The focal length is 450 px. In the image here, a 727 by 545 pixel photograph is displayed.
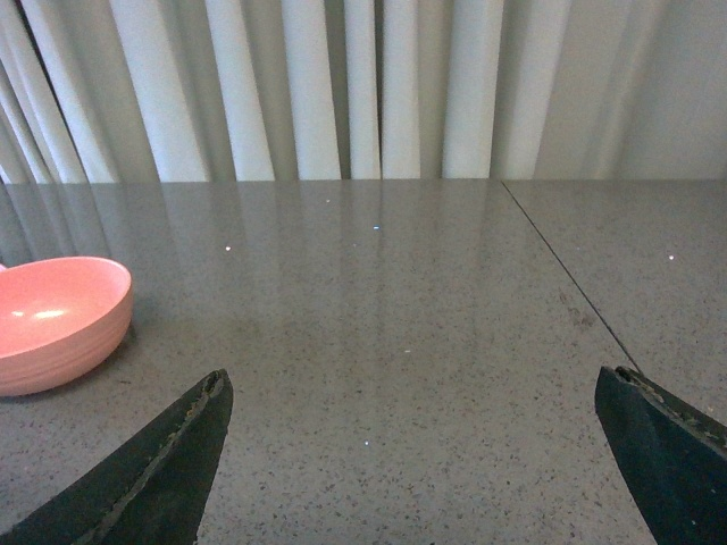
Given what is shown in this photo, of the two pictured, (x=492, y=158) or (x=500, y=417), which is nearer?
(x=500, y=417)

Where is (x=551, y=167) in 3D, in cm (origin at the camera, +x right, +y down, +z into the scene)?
(30.5, -18.0, 73.4)

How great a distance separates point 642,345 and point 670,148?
20.02 inches

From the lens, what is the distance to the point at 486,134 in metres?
0.693

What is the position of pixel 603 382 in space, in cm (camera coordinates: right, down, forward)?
(5.0, 2.2, 9.5)

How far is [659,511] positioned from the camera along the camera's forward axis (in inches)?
3.11

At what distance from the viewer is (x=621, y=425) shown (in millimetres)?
87

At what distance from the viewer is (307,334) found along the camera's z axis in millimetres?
378

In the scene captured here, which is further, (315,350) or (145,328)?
(145,328)

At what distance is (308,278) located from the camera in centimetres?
45.7

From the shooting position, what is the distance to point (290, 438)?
284 mm

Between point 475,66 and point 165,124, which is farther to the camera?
point 165,124

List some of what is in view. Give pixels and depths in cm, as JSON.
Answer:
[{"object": "bowl", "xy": [57, 319], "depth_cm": 38.8}]

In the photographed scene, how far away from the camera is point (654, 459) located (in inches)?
3.09

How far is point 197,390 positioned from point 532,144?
2.367ft

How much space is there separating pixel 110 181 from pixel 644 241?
2.549 ft

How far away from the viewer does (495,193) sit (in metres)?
0.660

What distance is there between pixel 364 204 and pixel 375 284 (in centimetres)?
20.9
